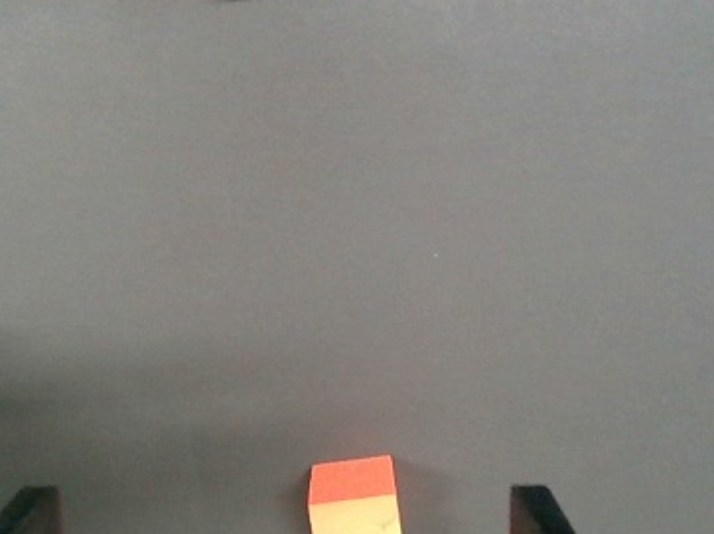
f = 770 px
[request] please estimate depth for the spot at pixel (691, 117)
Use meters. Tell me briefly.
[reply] It's roughly 0.536 m from the lens.
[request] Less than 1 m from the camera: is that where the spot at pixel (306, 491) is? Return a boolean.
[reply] True
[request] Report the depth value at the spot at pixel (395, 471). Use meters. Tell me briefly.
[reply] I'd say 0.586 m.
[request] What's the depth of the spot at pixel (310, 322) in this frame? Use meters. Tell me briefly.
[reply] It's roughly 0.562 m from the lens.
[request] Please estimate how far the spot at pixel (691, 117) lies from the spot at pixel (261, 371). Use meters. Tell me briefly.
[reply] Roughly 0.355 m.
